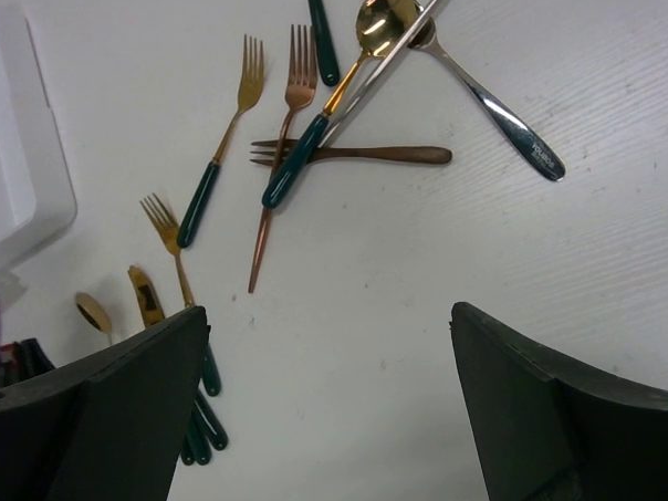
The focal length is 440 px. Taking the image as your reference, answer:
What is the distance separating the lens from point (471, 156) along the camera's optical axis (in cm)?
29.6

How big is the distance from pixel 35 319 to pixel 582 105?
57.5cm

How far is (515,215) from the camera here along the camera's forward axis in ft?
0.928

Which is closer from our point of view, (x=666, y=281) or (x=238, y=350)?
(x=666, y=281)

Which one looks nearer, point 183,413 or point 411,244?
point 183,413

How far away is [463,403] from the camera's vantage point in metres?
0.295

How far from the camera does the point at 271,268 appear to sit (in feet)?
1.195

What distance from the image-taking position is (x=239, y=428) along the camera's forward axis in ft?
1.237

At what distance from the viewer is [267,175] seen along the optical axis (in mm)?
367

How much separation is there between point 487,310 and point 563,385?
0.224m

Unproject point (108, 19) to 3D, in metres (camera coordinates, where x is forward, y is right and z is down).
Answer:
(0.456, -0.233, -0.239)

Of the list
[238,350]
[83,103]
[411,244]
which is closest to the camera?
[411,244]

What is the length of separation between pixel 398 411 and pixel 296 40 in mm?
301

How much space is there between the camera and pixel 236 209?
1.247 ft

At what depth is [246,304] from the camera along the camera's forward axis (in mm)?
374

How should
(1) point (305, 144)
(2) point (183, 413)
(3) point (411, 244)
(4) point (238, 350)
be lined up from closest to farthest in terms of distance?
(2) point (183, 413), (3) point (411, 244), (1) point (305, 144), (4) point (238, 350)

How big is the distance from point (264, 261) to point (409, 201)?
132 millimetres

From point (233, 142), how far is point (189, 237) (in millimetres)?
93

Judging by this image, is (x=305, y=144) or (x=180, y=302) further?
(x=180, y=302)

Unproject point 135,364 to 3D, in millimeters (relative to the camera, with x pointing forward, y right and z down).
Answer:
(98, -44, 26)

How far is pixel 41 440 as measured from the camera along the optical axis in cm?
6.8

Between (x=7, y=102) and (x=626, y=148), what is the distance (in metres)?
0.637

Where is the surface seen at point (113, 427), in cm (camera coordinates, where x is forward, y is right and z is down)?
(8.9, -4.5, 3.6)
